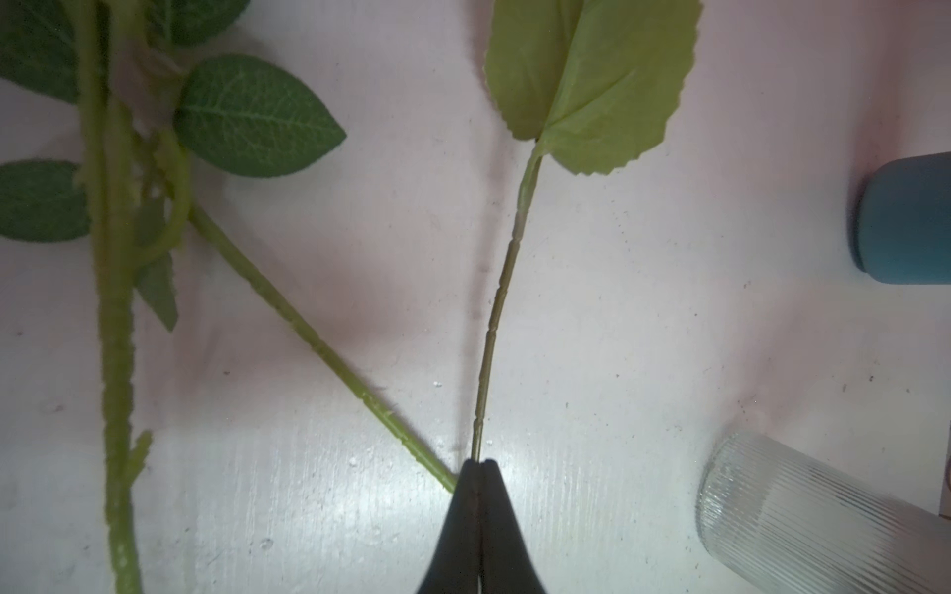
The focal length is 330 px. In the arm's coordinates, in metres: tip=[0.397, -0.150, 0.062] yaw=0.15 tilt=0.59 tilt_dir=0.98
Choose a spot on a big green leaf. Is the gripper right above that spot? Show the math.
Big green leaf: pixel (252, 120)
Going straight down, the gripper lands at: (425, 415)
Offset right in the picture ≈ -0.056 m
Offset up in the picture ≈ 0.096 m
Picture right, in the arm's axes = (cos(yaw), sin(yaw)) = (cos(0.15), sin(0.15)) = (0.989, 0.149)
Picture up, in the arm's axes = (-sin(yaw), cos(yaw)) = (-0.149, 0.989)
Move = offset right × picture right + offset up × picture up = -0.056 × (0.989, 0.149) + 0.096 × (-0.149, 0.989) = (-0.070, 0.087) m
Target = tip + move = (0.397, -0.150) + (-0.070, 0.087) = (0.327, -0.063) m
Distance to move = √((-0.070)² + 0.087²) = 0.112 m
Lined up (within 0.02 m)? 0.112 ≥ 0.02, so no
